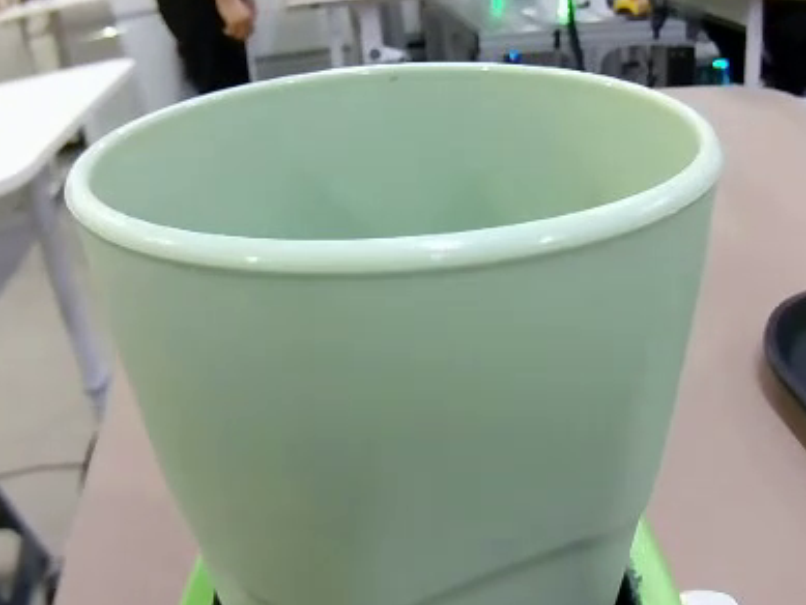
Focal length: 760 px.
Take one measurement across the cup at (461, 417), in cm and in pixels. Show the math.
Real span ~ 5.9 cm
Edges: (144, 417), (668, 417)
Span in pixels = 668 - 144 = 524 px
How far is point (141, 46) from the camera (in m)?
3.337
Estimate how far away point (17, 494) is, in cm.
148.7
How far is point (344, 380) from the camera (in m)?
0.063
